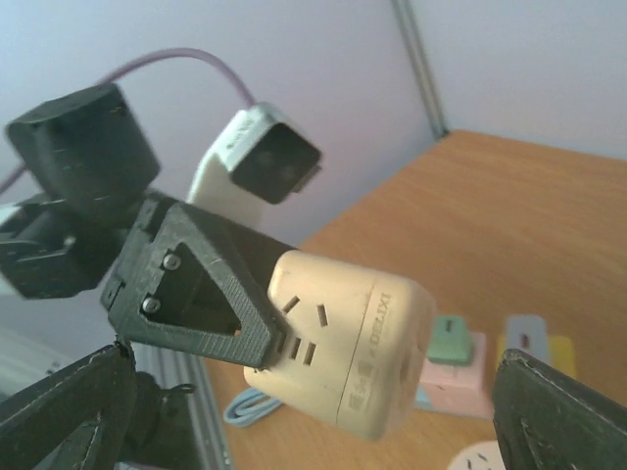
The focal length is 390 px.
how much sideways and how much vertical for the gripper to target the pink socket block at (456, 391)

132 mm to the right, then 214 mm down

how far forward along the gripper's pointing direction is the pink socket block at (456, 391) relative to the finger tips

184 mm

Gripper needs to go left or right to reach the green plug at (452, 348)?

right

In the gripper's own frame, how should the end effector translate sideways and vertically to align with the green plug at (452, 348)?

124 mm to the right, then 171 mm down

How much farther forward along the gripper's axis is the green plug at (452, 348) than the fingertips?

194 mm

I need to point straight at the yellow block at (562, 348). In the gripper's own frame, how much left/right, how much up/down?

215 mm to the right, then 161 mm down

